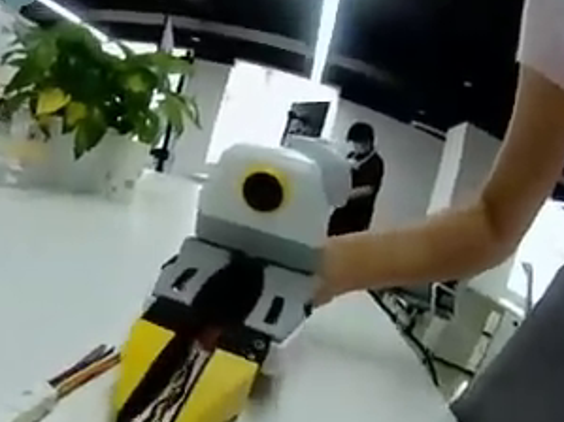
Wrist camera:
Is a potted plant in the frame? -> yes
